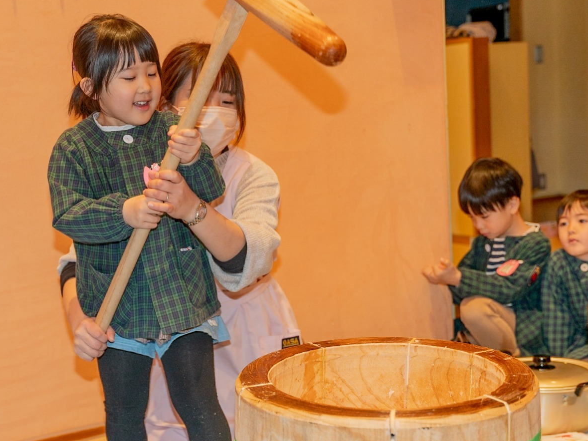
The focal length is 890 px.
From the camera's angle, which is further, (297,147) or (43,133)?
(297,147)

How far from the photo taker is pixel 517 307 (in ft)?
9.37

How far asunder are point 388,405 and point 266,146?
4.42 feet

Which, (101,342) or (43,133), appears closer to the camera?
(101,342)

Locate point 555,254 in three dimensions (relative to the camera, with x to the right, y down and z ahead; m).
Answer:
(0.79, 0.10, 2.78)

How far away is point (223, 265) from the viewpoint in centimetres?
179

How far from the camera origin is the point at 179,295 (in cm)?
171

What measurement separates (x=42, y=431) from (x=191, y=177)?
1018 mm

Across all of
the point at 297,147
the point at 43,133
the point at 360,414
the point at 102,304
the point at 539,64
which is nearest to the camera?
the point at 360,414

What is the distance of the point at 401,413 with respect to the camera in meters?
1.02

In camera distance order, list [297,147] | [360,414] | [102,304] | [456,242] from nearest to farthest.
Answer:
[360,414], [102,304], [297,147], [456,242]

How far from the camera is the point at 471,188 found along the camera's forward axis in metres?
2.87

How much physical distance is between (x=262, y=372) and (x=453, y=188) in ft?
12.0

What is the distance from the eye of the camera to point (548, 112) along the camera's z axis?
6.14 meters

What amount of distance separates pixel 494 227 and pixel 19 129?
1502 millimetres

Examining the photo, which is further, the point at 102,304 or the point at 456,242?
the point at 456,242

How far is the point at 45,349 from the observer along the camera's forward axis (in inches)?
90.6

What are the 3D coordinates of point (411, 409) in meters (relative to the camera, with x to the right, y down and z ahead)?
(0.14, 0.22, 1.06)

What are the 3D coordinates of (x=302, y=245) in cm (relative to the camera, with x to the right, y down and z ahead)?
(2, 7, 271)

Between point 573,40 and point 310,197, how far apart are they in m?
3.96

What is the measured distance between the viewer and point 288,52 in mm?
2649

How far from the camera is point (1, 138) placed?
2.20 m

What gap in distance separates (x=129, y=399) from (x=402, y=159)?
1.45 meters
